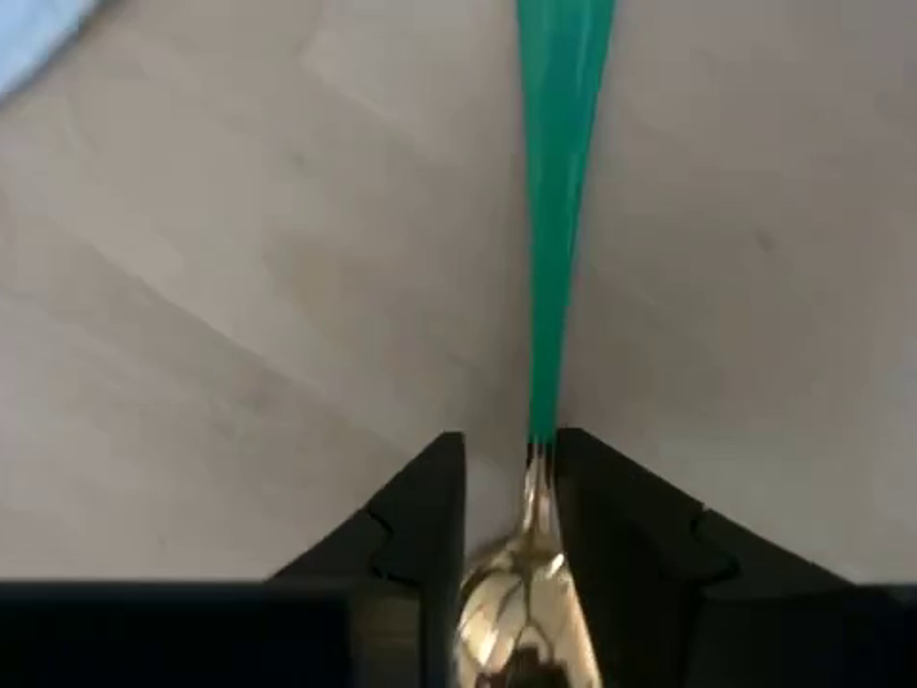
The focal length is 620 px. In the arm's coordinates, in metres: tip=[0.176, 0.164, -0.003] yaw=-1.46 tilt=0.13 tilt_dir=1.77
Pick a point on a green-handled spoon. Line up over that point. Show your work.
Green-handled spoon: at (558, 230)
Spot straight below the gripper: (508, 424)
Gap right in the picture: about 0.007 m
Gap up in the picture: about 0.038 m
Picture right, in the arm's axes = (cos(yaw), sin(yaw)) = (cos(-1.46), sin(-1.46)) = (0.111, -0.994)
Picture up, in the arm's axes = (-sin(yaw), cos(yaw)) = (0.994, 0.111)
Move = gap right * picture right + gap up * picture up = 0.007 * (0.111, -0.994) + 0.038 * (0.994, 0.111) = (0.039, -0.003) m
Goal = tip + move = (0.176, 0.164) + (0.039, -0.003) = (0.215, 0.161) m
Distance to move = sqrt(0.039^2 + (-0.003)^2) = 0.039 m
Lined up before moving (within 0.02 m)? 0.039 >= 0.02, so no
